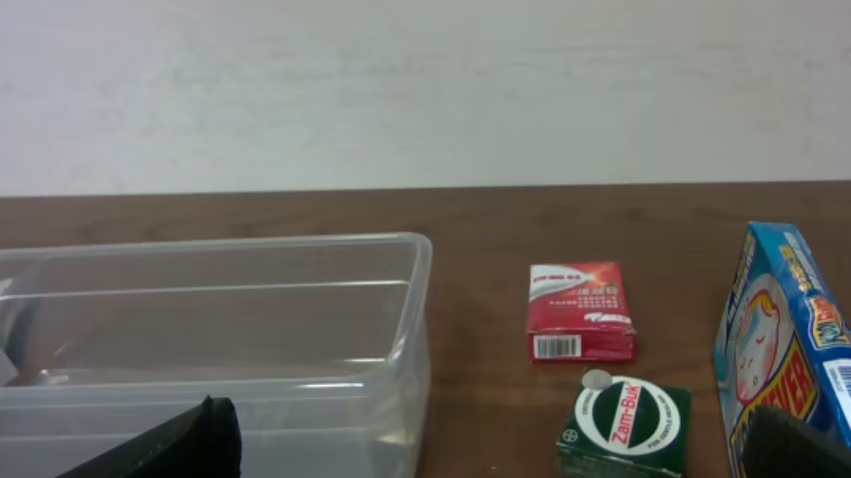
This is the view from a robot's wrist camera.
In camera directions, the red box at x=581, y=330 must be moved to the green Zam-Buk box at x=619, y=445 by 0.3 in right, 1.9 in down and 2.8 in back.
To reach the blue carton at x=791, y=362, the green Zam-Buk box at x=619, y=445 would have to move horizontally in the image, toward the right.
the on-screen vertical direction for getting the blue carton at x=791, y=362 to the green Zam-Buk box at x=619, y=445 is down
